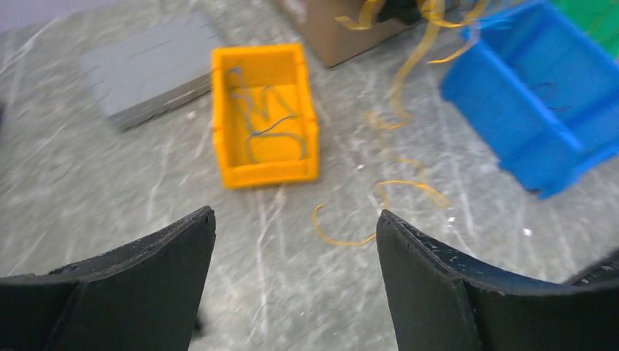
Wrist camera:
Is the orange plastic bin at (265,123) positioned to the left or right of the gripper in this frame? left
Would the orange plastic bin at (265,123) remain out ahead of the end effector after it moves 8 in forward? yep
